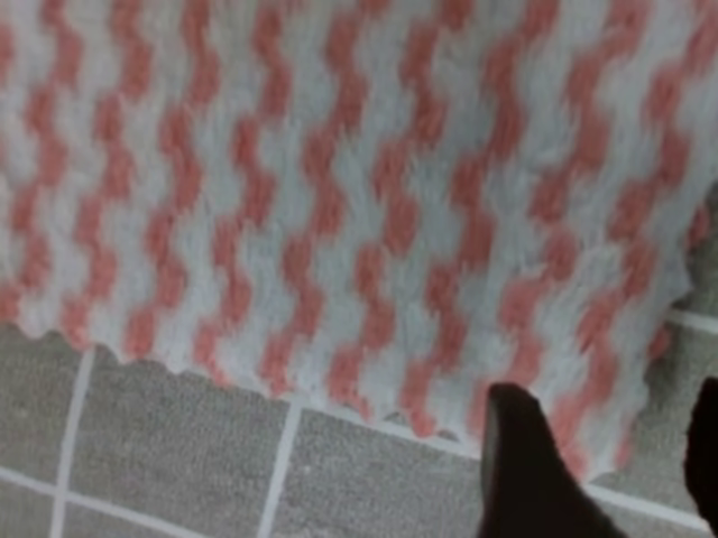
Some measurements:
<question>Under 9 cm from the camera, the spot at pixel [581, 244]? Write 1 for yes and 0 for no.</question>
<answer>0</answer>
<question>Depth to the spot at pixel [38, 405], please. (Unit: centimeters) Number only.</question>
<answer>16.9</answer>
<question>Let me know the depth of the spot at pixel [91, 173]. (Unit: centimeters) Number only.</question>
<answer>15.7</answer>
